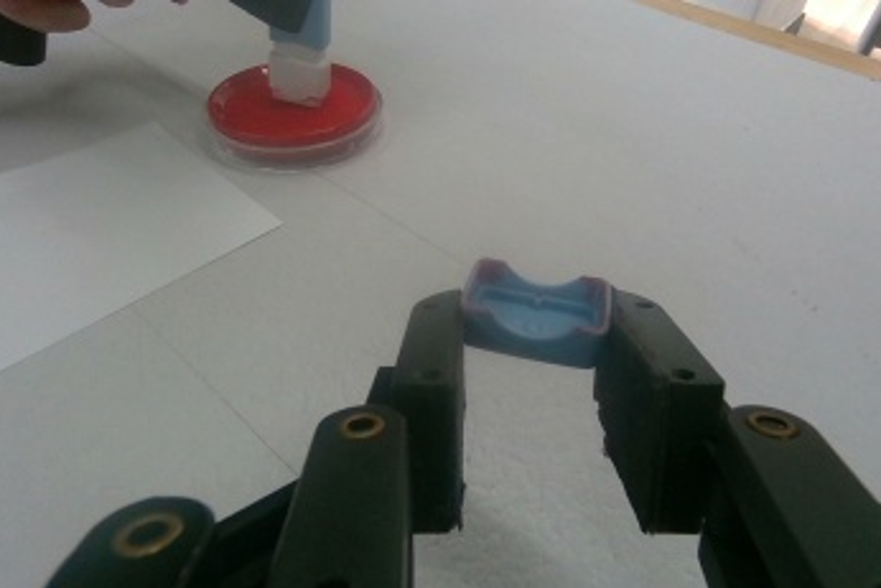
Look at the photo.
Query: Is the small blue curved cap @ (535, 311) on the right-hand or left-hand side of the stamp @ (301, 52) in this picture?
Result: right
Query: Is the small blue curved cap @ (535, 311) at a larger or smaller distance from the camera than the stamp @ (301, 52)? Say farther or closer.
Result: closer
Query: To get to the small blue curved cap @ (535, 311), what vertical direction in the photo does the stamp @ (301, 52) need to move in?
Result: down
